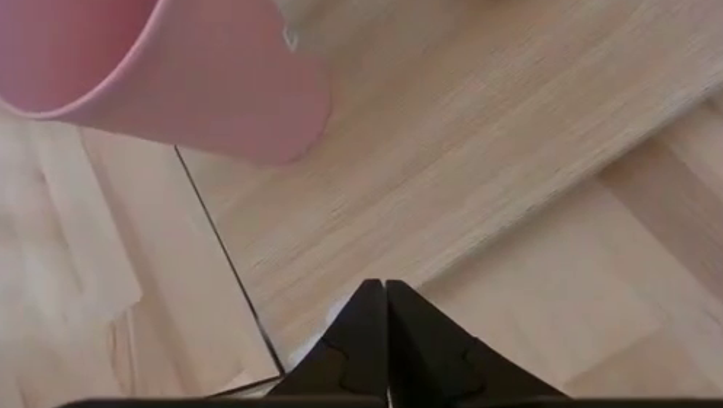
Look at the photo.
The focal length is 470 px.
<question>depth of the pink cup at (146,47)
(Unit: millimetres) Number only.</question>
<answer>111</answer>
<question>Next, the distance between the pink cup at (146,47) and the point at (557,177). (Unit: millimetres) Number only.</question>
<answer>137</answer>
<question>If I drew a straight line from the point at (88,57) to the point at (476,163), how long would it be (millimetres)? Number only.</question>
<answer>143</answer>
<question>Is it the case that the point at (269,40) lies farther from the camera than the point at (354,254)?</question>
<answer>nope</answer>
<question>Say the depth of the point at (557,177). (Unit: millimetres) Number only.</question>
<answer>170</answer>
